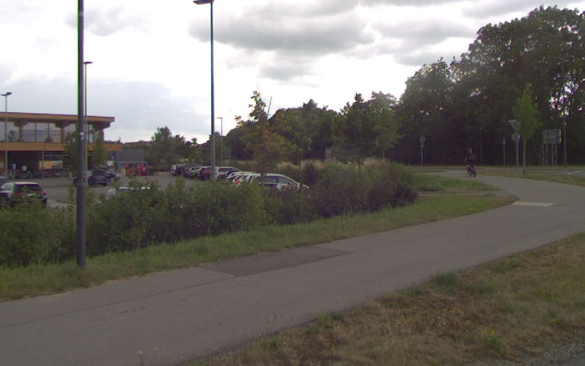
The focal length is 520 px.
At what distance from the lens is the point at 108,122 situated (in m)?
73.4

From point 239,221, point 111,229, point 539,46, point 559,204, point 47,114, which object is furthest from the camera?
point 47,114

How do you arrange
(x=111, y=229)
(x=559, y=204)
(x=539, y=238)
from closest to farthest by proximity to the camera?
(x=539, y=238) < (x=111, y=229) < (x=559, y=204)

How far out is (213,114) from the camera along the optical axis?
19.5 m

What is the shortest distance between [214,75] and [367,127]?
1382cm

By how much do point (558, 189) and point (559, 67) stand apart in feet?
146

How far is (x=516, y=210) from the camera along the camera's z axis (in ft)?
43.6

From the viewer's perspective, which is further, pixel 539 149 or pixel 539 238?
pixel 539 149

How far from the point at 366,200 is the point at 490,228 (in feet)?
24.8

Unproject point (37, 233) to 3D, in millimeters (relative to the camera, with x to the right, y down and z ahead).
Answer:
(-4829, 909, 9798)

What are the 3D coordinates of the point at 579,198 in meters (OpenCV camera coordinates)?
(8.25, 0.40, 15.56)

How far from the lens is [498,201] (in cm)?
1503

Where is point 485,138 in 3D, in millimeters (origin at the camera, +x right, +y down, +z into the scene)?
(22461, -5115, 61891)

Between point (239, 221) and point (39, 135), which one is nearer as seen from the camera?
point (239, 221)

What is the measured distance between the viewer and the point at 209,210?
39.7 ft

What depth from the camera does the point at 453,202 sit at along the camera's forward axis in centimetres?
1466

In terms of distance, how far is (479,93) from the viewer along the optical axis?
59.3m

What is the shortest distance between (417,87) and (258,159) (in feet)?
212

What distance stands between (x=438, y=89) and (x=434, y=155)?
14.6m

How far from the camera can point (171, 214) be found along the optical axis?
11751 mm

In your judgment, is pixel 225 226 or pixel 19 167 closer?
pixel 225 226

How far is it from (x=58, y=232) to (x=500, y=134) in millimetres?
56938

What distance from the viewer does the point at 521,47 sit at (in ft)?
185
